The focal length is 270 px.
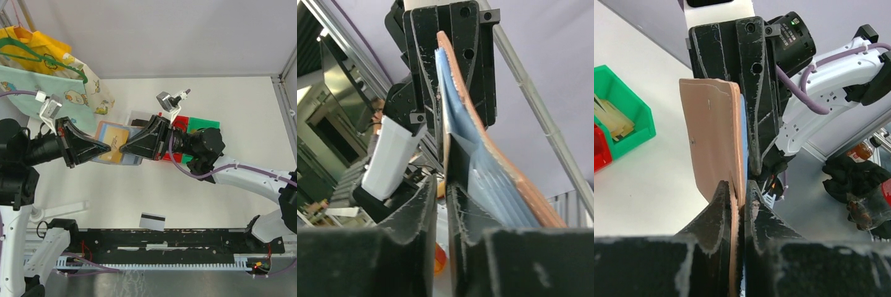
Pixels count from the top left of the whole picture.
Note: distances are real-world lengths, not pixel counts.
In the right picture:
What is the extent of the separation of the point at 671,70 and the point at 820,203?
0.61 meters

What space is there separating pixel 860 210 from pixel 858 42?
0.60 m

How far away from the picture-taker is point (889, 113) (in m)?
0.83

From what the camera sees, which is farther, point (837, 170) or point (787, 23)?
point (837, 170)

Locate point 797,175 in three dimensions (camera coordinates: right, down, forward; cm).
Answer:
(17.5, 8.7, 84.6)

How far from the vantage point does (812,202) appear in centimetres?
81.2

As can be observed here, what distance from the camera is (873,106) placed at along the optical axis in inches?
33.03

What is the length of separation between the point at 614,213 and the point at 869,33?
542mm

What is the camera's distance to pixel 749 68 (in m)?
0.20

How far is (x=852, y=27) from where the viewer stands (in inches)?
28.66

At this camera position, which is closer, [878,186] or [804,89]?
[804,89]

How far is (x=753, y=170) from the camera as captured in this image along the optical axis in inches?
6.99

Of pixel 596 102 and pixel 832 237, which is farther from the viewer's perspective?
pixel 832 237

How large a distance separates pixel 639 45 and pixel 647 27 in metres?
0.16

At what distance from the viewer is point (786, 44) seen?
11.10 inches

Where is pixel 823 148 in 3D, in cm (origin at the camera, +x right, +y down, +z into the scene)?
(29.6, 0.1, 98.1)

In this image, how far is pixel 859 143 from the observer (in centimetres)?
91.8
